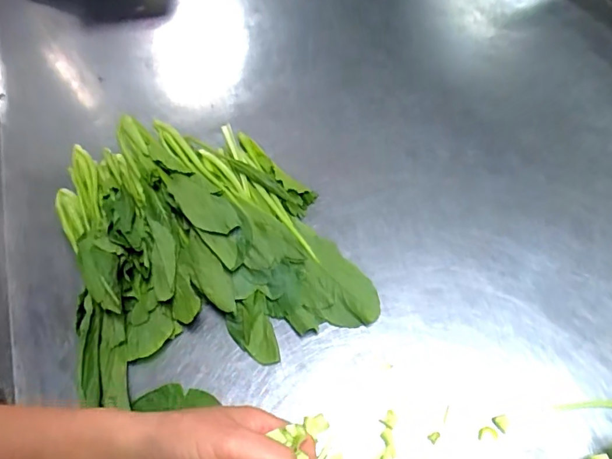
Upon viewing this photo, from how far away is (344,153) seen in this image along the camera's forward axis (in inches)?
26.28

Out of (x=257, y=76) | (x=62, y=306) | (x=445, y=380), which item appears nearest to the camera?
(x=445, y=380)

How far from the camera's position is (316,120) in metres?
0.690

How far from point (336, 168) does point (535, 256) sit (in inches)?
11.25

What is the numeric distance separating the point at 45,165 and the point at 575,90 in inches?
32.49

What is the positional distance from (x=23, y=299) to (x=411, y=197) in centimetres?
52.7

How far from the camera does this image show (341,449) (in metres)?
0.470

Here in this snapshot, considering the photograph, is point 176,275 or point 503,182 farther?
point 503,182

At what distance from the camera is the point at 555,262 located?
562mm

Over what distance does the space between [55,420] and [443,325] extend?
40.0 centimetres

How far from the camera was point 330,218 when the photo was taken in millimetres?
632

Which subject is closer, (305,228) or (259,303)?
(259,303)

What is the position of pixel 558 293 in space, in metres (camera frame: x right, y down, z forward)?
(0.296, 0.075, 0.543)

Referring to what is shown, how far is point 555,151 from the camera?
65.7 centimetres

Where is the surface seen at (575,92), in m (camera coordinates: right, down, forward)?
(0.416, -0.211, 0.716)

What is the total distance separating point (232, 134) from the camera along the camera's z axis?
68.0 centimetres

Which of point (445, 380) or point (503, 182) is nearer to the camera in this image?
point (445, 380)

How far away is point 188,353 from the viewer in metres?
0.552

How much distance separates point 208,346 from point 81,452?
26.2 cm

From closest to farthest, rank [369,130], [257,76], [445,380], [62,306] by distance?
[445,380] → [62,306] → [369,130] → [257,76]

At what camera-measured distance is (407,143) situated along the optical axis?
663 millimetres

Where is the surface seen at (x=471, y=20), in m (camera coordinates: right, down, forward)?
(0.277, -0.351, 0.779)

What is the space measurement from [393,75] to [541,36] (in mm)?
294
